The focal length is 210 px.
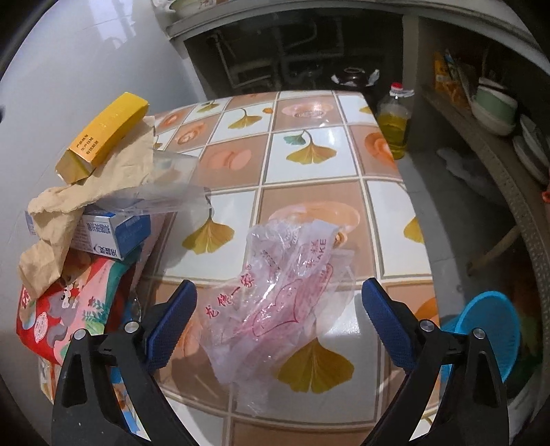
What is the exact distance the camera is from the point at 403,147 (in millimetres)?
782

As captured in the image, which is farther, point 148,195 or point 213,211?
point 213,211

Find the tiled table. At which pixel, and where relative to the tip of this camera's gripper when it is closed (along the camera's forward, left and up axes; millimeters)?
(309, 165), offset (80, -29, 99)

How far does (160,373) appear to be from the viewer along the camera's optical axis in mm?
120

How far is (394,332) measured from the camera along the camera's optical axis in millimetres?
71

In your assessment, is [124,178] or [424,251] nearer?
[124,178]

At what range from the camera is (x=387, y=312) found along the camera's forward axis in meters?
0.080

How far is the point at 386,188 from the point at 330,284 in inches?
4.05

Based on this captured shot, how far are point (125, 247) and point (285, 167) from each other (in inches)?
6.61

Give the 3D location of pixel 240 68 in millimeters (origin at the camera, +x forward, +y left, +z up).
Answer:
(1100, 266, 1051)

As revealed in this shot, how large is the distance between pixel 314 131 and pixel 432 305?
0.742 ft

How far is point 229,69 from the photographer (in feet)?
3.590

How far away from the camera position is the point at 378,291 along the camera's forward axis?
94 mm

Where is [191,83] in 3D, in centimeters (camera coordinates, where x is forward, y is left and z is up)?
(80.9, 44.7, 71.9)

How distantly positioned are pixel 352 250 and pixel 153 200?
15.8cm

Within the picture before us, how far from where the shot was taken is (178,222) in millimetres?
204

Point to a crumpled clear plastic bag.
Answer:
(285, 285)

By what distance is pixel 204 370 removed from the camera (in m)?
0.120

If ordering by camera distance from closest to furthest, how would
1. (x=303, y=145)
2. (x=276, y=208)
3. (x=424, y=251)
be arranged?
(x=424, y=251) → (x=276, y=208) → (x=303, y=145)
